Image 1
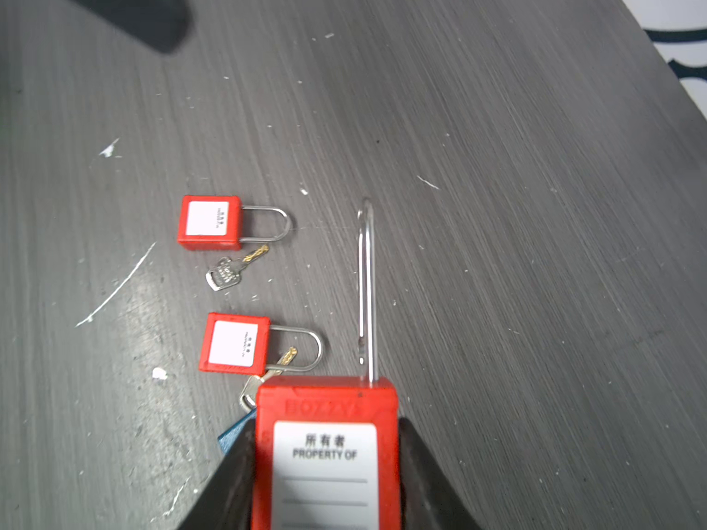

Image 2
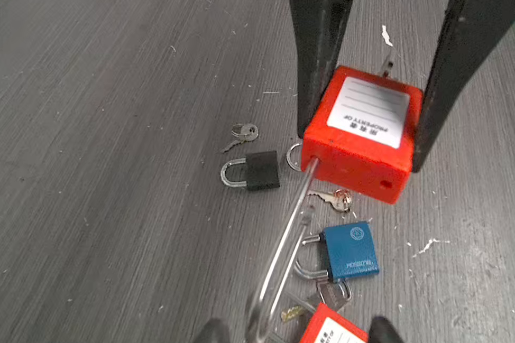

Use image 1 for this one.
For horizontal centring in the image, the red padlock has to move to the right.
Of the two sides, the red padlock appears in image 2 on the right.
